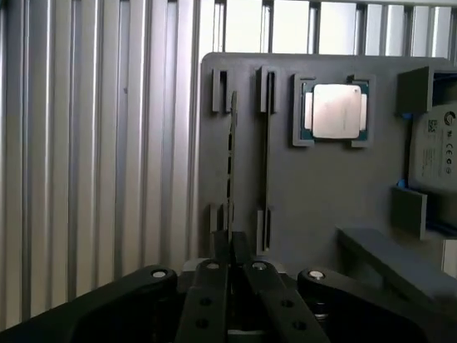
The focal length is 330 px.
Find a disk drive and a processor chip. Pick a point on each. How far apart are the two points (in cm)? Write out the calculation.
Disk drive: pixel (438, 143), depth ≈ 23.3 cm
Processor chip: pixel (336, 110), depth ≈ 25.5 cm
Offset in the image plane ≈ 7.0 cm
Depth offset = 25.5 − 23.3 = 2.2 cm
Straight-line distance = √(offset in the image plane² + depth offset²) = √(7.0² + 2.2²) = 7.3 cm
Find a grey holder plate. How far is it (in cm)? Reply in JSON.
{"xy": [310, 192], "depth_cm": 27.1}
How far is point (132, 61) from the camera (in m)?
0.274
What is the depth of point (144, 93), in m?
0.276
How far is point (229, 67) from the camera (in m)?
0.268
